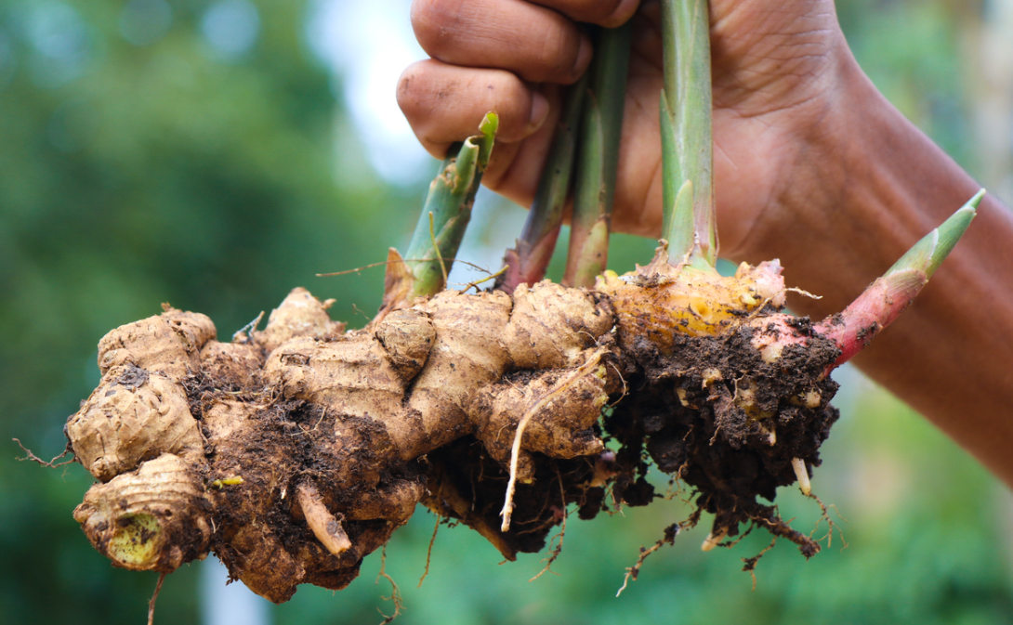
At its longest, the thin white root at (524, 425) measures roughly 46 mm.
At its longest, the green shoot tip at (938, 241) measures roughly 30 mm.
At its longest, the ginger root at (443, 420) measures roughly 175 mm.
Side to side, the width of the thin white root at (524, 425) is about 2 mm.
